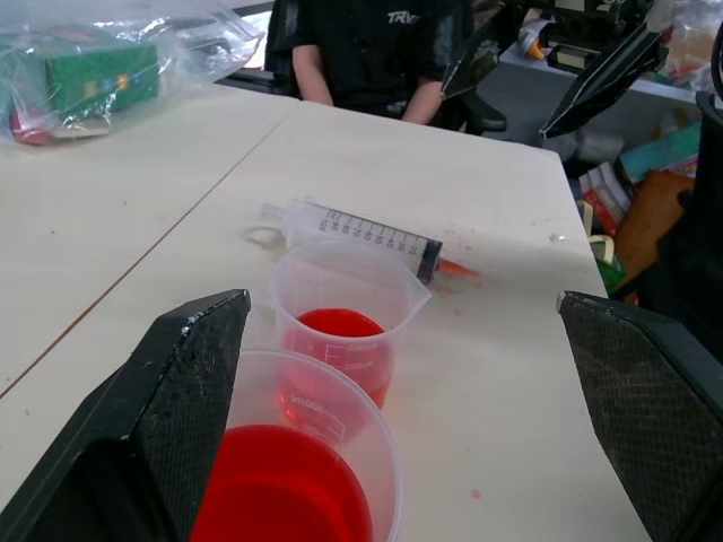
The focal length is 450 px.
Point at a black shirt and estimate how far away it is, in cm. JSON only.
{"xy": [377, 44], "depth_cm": 89.0}
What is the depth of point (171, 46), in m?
0.548
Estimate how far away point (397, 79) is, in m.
0.925
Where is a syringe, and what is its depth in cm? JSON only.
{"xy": [307, 220], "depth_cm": 36.1}
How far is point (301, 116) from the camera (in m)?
0.598
